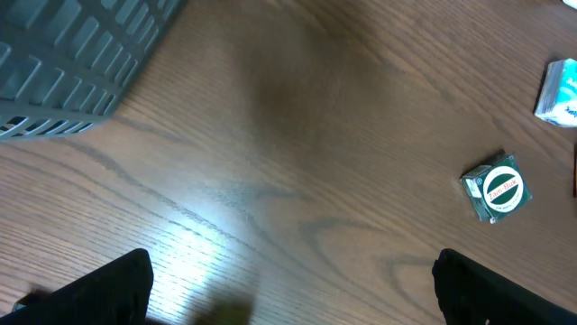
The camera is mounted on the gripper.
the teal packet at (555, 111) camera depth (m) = 0.36
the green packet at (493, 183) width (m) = 0.07
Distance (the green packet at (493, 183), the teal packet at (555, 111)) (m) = 0.12
